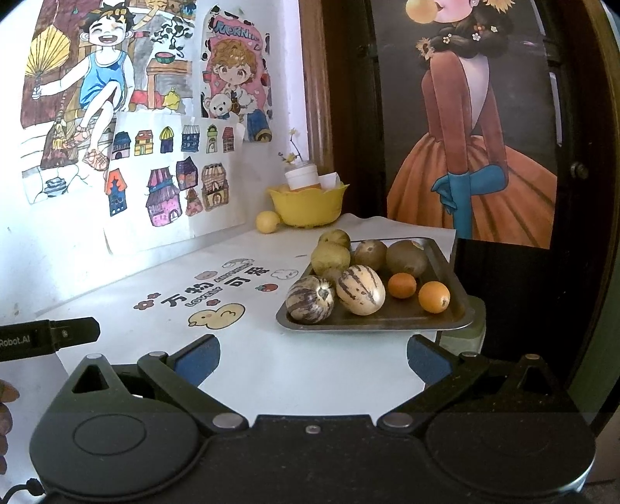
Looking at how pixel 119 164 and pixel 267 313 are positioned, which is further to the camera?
pixel 119 164

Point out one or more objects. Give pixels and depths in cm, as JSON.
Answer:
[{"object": "yellow bowl", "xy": [306, 207], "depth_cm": 67.0}, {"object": "loose lemon", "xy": [267, 222], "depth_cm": 67.8}]

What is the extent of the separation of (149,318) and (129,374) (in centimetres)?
29.0

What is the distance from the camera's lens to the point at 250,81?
24.91 inches

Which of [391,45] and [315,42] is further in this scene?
[391,45]

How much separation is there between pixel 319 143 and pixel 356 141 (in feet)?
0.705

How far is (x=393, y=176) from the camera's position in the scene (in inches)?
36.32

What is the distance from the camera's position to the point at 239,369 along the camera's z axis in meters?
0.232

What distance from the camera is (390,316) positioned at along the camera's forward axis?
29.4cm

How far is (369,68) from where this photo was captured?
2.666 feet

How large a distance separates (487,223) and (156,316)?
36.43 inches

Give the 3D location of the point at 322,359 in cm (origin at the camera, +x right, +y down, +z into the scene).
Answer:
(0.8, 8.0, 24.2)

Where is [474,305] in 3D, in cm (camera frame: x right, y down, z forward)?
(49.4, 11.8, 78.4)

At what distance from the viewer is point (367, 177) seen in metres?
0.967

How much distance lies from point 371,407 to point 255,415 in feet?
0.271

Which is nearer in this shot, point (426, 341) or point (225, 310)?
point (426, 341)

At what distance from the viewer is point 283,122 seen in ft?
2.558

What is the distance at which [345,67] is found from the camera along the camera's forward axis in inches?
31.01
